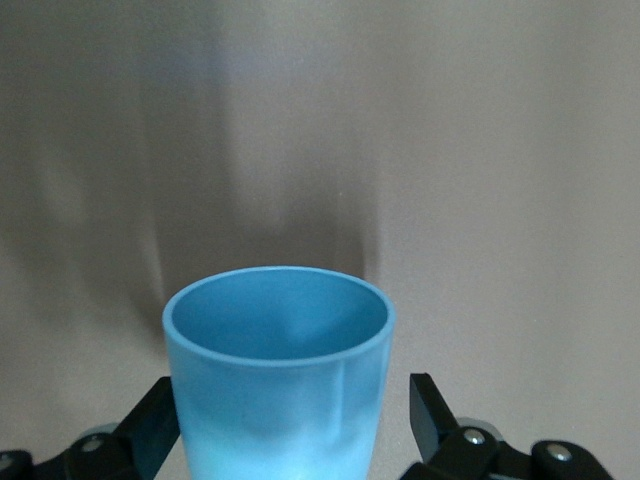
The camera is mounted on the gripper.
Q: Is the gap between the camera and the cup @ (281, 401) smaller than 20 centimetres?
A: Yes
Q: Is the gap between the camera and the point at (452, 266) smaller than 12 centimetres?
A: No
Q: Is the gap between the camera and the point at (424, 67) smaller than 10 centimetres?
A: No
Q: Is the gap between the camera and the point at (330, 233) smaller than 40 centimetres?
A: Yes
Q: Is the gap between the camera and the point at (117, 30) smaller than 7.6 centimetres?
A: No
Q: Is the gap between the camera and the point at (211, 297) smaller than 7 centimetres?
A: No
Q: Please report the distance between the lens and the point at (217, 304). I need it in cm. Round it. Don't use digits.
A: Fifteen centimetres
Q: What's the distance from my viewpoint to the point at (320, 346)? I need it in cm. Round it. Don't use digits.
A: Sixteen centimetres
